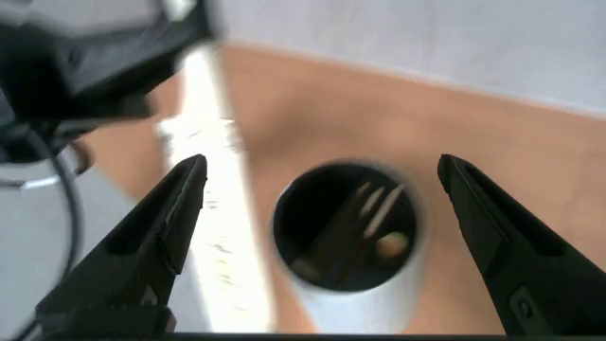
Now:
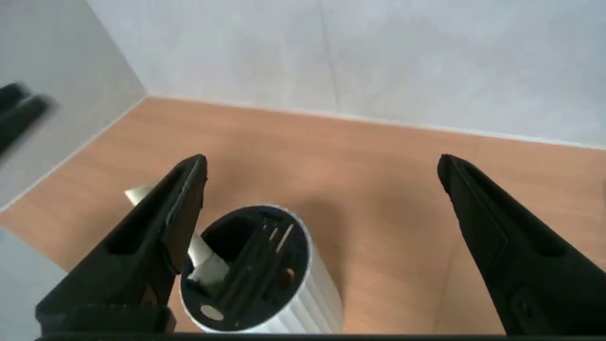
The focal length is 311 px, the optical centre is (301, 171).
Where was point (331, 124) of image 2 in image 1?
[410, 88]
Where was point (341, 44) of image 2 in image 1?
out of view
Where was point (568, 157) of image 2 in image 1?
out of view
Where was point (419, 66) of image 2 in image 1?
[541, 25]
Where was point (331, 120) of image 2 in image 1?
[411, 84]
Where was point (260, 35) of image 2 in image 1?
out of view
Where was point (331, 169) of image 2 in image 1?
[407, 136]
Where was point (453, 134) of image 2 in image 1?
[561, 111]
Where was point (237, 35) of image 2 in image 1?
out of view
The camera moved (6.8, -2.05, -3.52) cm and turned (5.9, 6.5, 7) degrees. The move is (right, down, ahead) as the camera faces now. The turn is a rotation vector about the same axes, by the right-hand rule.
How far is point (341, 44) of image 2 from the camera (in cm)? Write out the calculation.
Same point in image 1: out of view, so can't triangulate
Depth ≈ 61.0 cm
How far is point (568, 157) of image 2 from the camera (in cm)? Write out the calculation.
Same point in image 1: out of view, so can't triangulate
Depth ≈ 53.2 cm
